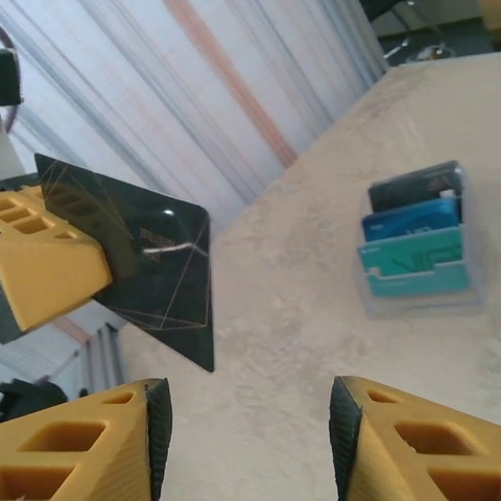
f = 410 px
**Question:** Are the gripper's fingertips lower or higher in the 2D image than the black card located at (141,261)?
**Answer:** In the 2D image, the gripper's fingertips appear lower than the black card located at (141,261).

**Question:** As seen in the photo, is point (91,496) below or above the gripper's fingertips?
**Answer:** Point (91,496) appears below the gripper's fingertips in the photo.

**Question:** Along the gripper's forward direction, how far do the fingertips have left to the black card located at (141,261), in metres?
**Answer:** Around 0.044m to go.

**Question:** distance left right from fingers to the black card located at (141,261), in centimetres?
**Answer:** Roughly 3.5cm to the left.

